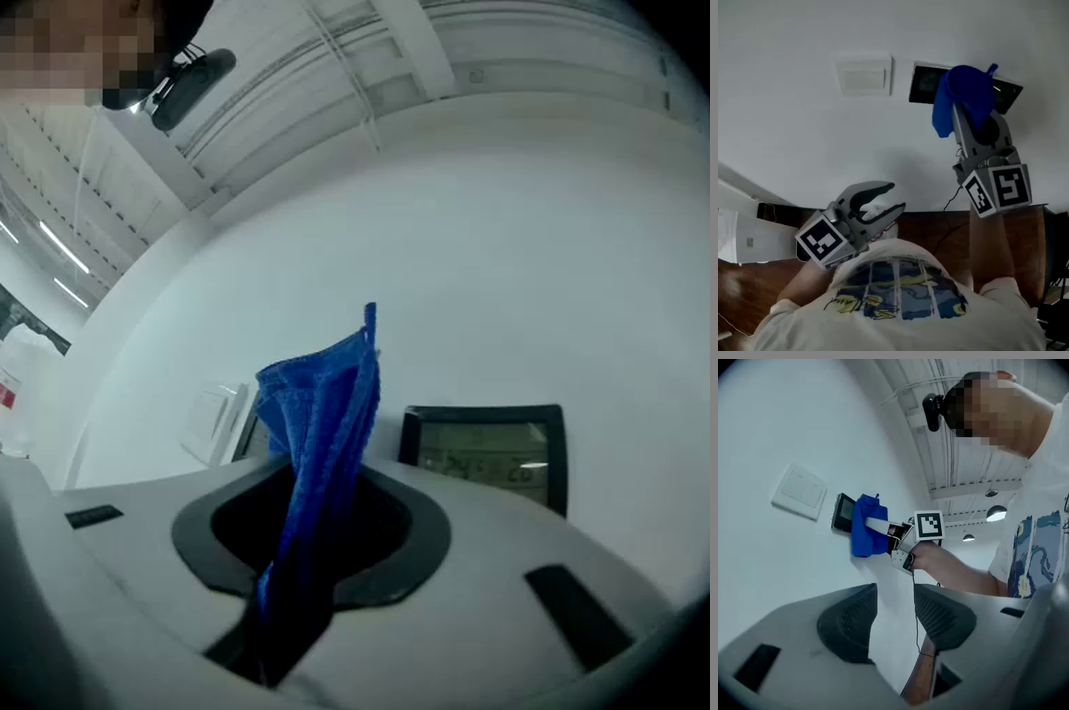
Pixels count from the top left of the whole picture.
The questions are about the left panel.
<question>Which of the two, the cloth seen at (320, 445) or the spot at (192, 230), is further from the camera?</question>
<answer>The spot at (192, 230).</answer>
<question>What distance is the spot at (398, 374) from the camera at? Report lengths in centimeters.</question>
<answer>14.2 centimeters.</answer>
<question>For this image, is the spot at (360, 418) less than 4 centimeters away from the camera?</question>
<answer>Nope.</answer>
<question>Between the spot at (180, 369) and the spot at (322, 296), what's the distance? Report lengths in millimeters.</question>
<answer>269 millimeters.</answer>
